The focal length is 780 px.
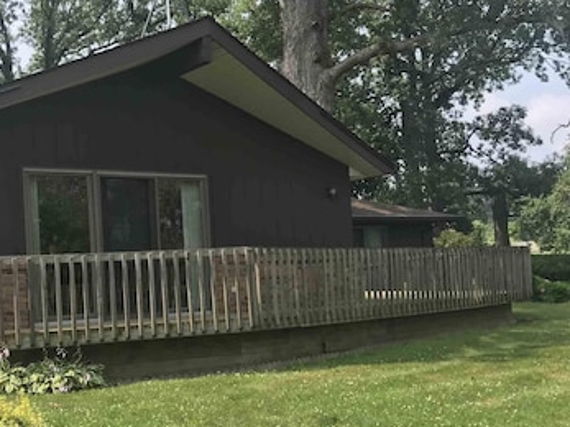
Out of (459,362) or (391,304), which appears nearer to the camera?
(459,362)

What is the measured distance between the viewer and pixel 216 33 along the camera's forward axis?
11.2 m

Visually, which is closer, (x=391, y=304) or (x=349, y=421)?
(x=349, y=421)

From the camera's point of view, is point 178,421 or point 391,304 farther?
point 391,304

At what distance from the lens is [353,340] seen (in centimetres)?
1134

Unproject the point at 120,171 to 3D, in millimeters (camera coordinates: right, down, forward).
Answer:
(-2346, -599, 11091)

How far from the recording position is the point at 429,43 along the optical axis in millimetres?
19971

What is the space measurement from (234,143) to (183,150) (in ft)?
3.42

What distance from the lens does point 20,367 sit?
7.80 m

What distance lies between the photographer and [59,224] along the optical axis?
10.6 metres

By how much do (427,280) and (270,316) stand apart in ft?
12.7

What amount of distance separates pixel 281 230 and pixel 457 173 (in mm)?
18239

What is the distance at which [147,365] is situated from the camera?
895cm

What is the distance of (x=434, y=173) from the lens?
29.9 meters

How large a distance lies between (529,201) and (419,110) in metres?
13.3

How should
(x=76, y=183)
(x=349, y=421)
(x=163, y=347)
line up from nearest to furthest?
(x=349, y=421)
(x=163, y=347)
(x=76, y=183)

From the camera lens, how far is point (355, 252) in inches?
449

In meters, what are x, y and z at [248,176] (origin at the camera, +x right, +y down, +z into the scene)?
(-0.60, -0.59, 12.81)

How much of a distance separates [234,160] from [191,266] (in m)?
3.56

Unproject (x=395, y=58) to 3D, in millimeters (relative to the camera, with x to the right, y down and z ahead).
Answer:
(4243, -6036, 32013)

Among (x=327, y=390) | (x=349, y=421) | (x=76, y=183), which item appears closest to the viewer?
(x=349, y=421)

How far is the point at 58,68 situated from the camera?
999 cm

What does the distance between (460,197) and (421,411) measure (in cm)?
2410
